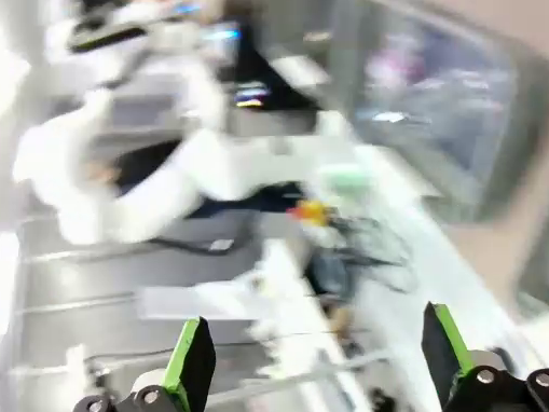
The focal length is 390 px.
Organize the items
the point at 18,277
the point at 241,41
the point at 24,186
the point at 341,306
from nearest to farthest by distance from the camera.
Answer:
the point at 341,306 → the point at 241,41 → the point at 18,277 → the point at 24,186

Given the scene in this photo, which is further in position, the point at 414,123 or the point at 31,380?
the point at 31,380

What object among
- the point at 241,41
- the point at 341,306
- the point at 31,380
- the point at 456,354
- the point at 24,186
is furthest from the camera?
the point at 24,186

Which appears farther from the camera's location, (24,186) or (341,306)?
(24,186)

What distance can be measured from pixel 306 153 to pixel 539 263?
2.179 feet

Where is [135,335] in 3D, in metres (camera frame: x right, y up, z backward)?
(-1.067, -0.963, -2.740)

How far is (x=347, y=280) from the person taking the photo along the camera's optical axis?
104.8cm

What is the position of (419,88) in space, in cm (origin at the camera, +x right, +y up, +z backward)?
(21.5, 18.0, -54.9)

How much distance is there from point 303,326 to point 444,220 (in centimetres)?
79.4

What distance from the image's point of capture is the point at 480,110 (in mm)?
449

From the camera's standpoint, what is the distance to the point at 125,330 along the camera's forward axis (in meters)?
2.75

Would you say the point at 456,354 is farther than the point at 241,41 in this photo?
No

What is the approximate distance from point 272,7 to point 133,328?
2.64m

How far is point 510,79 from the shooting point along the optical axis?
0.976 ft

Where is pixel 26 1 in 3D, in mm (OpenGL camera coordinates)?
(-3038, 2509, -3619)

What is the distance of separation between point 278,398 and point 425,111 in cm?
95.9

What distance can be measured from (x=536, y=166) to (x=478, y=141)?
0.09 metres

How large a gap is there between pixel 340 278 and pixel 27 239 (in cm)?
316.4

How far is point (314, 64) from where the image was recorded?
0.84 metres

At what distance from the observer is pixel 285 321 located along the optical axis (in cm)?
126.5

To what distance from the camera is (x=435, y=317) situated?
121 millimetres

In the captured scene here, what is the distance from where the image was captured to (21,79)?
3687 mm

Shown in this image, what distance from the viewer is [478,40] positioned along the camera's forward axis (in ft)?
1.04
